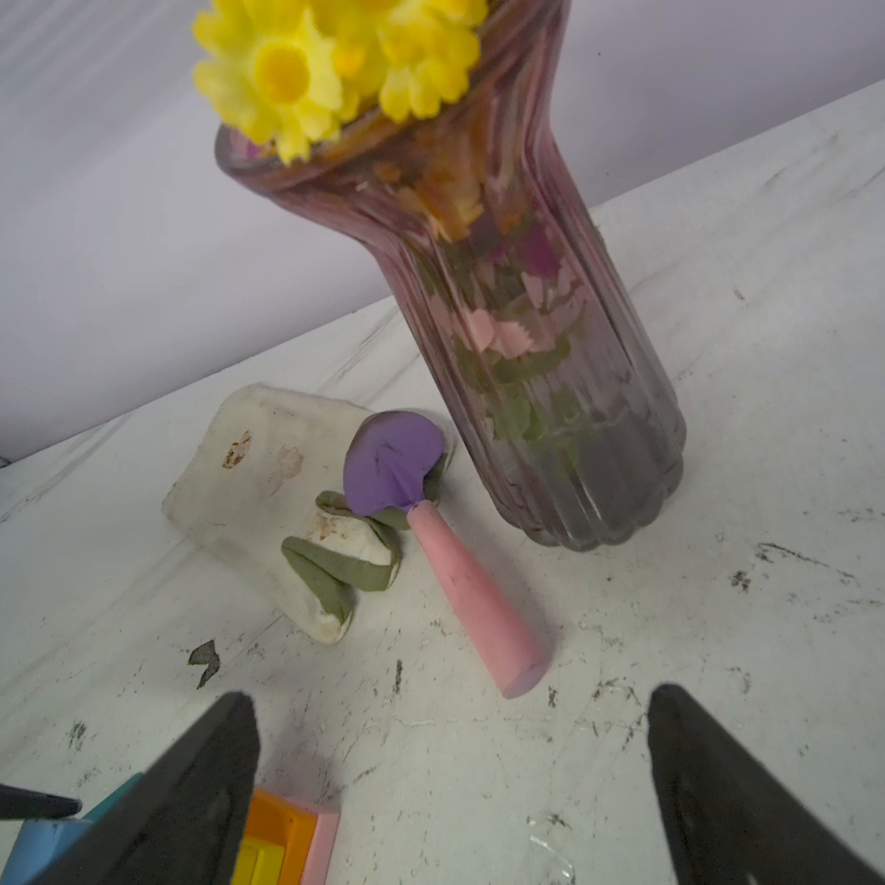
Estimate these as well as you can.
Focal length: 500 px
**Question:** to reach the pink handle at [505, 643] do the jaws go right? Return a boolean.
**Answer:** True

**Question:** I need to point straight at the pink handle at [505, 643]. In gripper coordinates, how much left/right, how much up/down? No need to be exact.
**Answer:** Go 3 centimetres right and 9 centimetres down.

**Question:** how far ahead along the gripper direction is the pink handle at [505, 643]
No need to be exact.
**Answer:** Around 10 centimetres forward.

